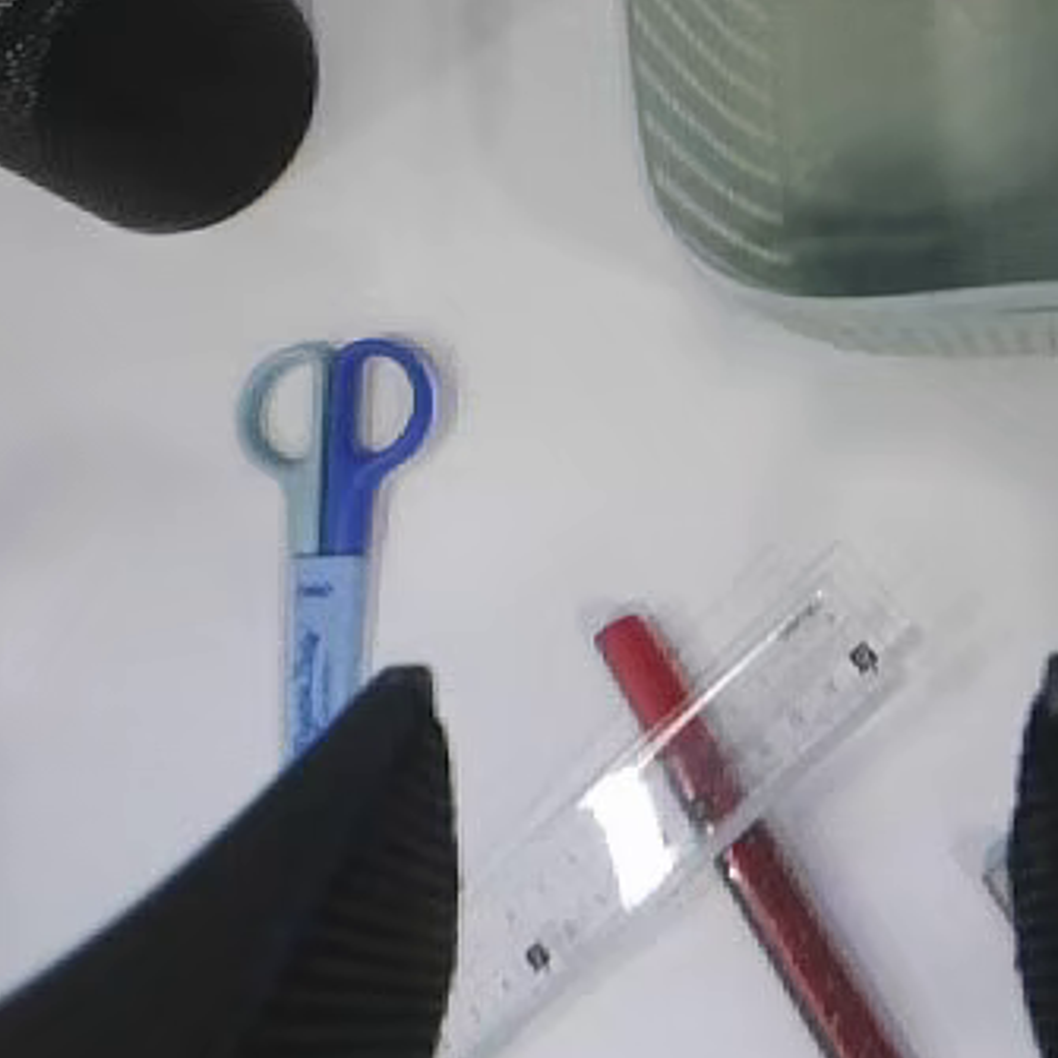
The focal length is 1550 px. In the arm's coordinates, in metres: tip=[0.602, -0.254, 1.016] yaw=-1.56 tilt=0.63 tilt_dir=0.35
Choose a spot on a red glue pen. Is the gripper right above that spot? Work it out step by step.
Red glue pen: at (781, 949)
Going straight down, the gripper lands at: (953, 659)
Gap right in the picture ≈ -0.038 m
Gap up in the picture ≈ -0.060 m
Picture right, in the arm's axes = (cos(yaw), sin(yaw)) = (cos(-1.56), sin(-1.56)) = (0.011, -1.000)
Picture up, in the arm's axes = (-sin(yaw), cos(yaw)) = (1.000, 0.011)
Move = gap right × picture right + gap up × picture up = -0.038 × (0.011, -1.000) + (-0.060) × (1.000, 0.011) = (-0.060, 0.037) m
Goal = tip + move = (0.602, -0.254) + (-0.060, 0.037) = (0.542, -0.217) m
Length of the move = √((-0.060)² + 0.037²) = 0.070 m
Lined up (within 0.02 m)? 0.070 ≥ 0.02, so no
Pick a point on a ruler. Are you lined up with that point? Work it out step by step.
Ruler: at (674, 835)
Going straight down, the gripper lands at: (953, 659)
Gap right in the picture ≈ -0.061 m
Gap up in the picture ≈ -0.037 m
Picture right, in the arm's axes = (cos(yaw), sin(yaw)) = (cos(-1.56), sin(-1.56)) = (0.011, -1.000)
Picture up, in the arm's axes = (-sin(yaw), cos(yaw)) = (1.000, 0.011)
Move = gap right × picture right + gap up × picture up = -0.061 × (0.011, -1.000) + (-0.037) × (1.000, 0.011) = (-0.038, 0.061) m
Goal = tip + move = (0.602, -0.254) + (-0.038, 0.061) = (0.564, -0.193) m
Length of the move = √((-0.038)² + 0.061²) = 0.072 m
Lined up (within 0.02 m)? 0.072 ≥ 0.02, so no
